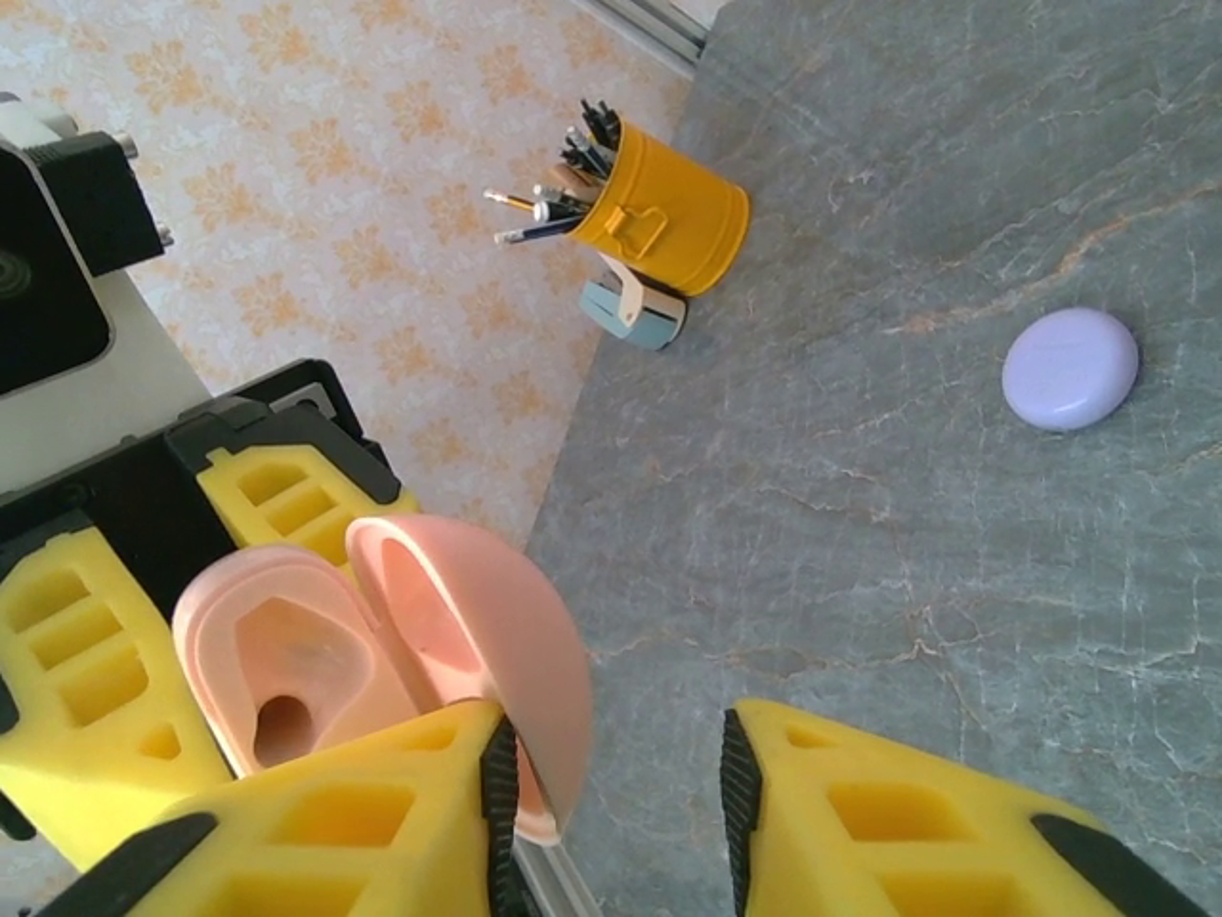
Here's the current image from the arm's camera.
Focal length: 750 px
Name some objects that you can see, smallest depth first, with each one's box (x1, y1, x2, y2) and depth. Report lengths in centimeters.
1. yellow metal bucket: [569, 122, 750, 296]; 51.6 cm
2. pen: [533, 199, 588, 224]; 53.4 cm
3. light blue tape dispenser: [580, 256, 687, 352]; 61.3 cm

